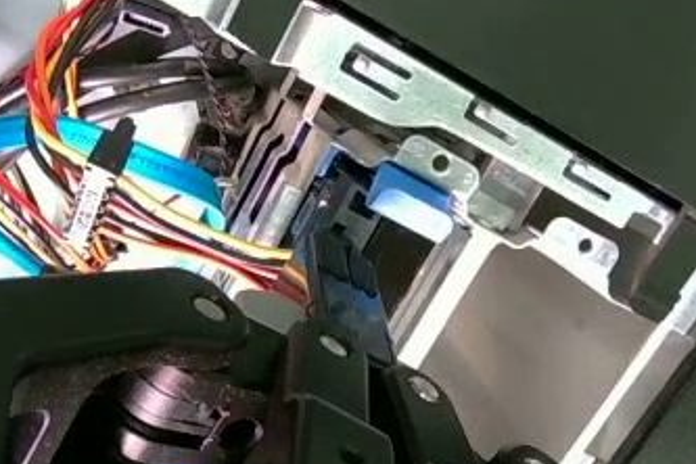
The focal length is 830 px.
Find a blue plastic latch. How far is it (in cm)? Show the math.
Location: (402, 195)
Edges: (373, 182), (452, 221)
Apparent size = sqrt((452 - 373)^2 + (221 - 182)^2) = 88 px
Physical size: about 1.7 cm
Distance = focal length * physical size / apparent size = 830 * 1.7 / 88 = 16.0 cm
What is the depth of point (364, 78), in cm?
14.2
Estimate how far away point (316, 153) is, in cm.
17.5
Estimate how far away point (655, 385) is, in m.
0.17
